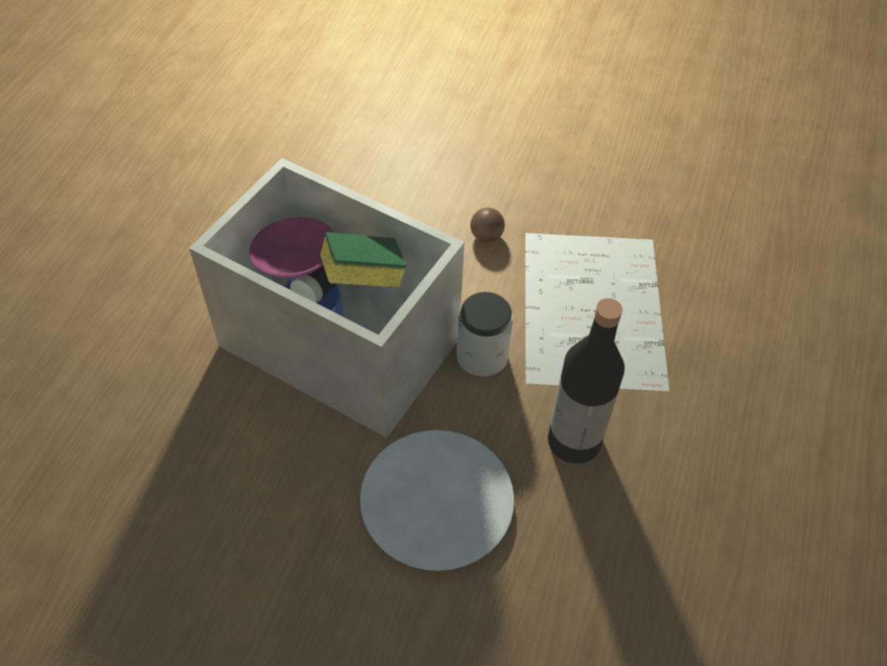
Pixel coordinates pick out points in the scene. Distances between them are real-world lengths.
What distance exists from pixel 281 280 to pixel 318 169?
10.48 inches

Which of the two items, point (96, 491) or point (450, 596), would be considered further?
point (96, 491)

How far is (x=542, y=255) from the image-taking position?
59.19 inches

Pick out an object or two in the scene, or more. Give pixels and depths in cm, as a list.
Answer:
- plate (437, 500): 123.8 cm

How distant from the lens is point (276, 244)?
131.2 centimetres

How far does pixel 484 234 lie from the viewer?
1.481m

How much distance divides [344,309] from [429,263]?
0.208 metres

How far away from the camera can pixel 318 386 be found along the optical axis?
1298 millimetres

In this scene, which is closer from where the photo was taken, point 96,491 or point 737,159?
point 96,491

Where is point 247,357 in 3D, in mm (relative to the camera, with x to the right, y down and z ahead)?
(-288, 35, 1358)

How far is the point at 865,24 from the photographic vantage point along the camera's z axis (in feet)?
6.205

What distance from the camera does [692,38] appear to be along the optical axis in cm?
185.1

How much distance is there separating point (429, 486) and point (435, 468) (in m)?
0.028

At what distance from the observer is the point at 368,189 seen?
5.201 ft

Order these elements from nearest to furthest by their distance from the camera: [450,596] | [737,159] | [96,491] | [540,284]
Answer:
[450,596] → [96,491] → [540,284] → [737,159]

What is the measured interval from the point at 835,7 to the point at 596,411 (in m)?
1.245

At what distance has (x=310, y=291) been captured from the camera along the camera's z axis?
1262 mm

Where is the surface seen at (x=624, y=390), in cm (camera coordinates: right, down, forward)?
(26.5, 8.4, 135.3)
